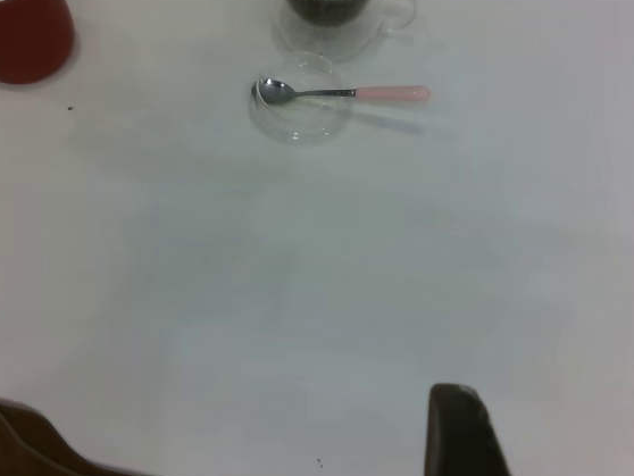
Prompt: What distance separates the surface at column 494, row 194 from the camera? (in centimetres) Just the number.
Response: 55.5

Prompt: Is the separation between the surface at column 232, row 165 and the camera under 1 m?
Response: Yep

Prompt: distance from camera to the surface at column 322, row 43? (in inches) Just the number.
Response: 23.7

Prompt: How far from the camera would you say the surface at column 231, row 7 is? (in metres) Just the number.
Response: 0.640

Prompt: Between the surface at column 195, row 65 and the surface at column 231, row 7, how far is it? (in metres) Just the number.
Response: 0.076

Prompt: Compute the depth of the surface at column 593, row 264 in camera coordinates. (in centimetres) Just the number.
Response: 52.9

